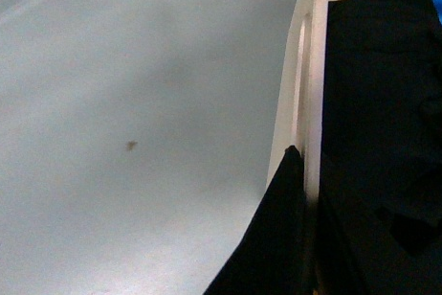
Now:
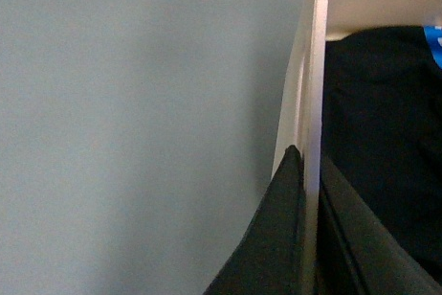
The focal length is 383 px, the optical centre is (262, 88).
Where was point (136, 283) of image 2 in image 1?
[145, 112]
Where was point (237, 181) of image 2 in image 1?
[252, 15]
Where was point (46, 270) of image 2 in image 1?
[51, 96]
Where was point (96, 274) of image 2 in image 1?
[103, 102]
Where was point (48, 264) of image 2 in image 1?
[52, 90]
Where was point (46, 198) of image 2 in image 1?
[41, 24]
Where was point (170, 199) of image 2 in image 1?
[178, 31]
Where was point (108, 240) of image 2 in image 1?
[113, 70]
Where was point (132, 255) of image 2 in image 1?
[140, 85]
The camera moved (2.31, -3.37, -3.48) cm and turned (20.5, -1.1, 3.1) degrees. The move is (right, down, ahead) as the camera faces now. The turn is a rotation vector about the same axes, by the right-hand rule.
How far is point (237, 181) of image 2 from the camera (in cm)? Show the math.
In image 1: (252, 15)
Lens distortion: small
With the camera's turn undone = (252, 15) rotated by (-20.5, 1.1, -3.1) degrees = (259, 154)
Parallax in y = 154 - 181 = -27 px
Pixels from centre = 154 - 88 = 66 px
Depth = (focal length * move down - pixels from centre * move ahead) / parallax = (383 * (-3.37) - 66 * (-3.48)) / (-27) = (-1290.71 - (-229.68)) / (-27) = -1061.03 / (-27) = 39.3 cm
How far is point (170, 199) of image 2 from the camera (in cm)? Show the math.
In image 1: (178, 31)
Lens distortion: small
With the camera's turn undone = (178, 31) rotated by (-20.5, 1.1, -3.1) degrees = (185, 174)
Parallax in y = 174 - 199 = -25 px
Pixels from centre = 174 - 88 = 86 px
Depth = (focal length * move down - pixels from centre * move ahead) / parallax = (383 * (-3.37) - 86 * (-3.48)) / (-25) = (-1290.71 - (-299.28)) / (-25) = -991.43 / (-25) = 39.7 cm
